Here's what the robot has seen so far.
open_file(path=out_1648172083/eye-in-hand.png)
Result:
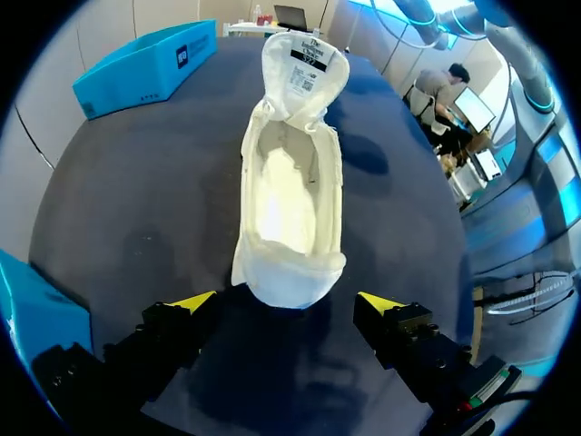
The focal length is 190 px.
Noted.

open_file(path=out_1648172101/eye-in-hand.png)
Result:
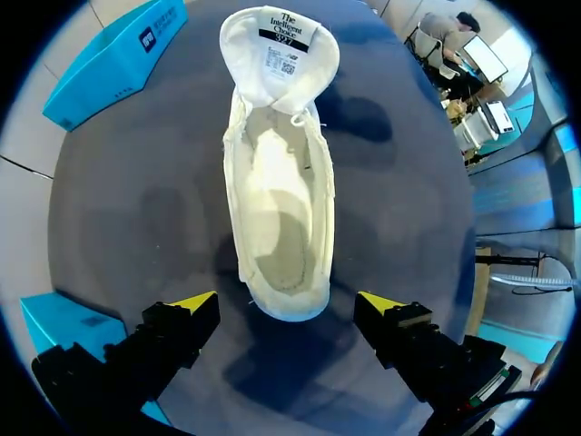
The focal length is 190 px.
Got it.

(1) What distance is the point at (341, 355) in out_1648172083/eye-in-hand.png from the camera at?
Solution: Approximately 17.1cm.
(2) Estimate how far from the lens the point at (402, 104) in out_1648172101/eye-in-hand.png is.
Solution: Approximately 25.6cm.
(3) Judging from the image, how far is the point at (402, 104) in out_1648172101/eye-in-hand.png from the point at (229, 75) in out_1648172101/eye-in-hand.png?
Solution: It comes to 30.7cm.
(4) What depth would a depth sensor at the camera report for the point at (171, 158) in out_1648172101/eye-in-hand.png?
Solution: 21.4cm from the camera.
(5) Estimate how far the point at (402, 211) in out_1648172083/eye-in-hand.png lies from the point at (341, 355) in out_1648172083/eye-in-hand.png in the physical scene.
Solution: It comes to 22.3cm.
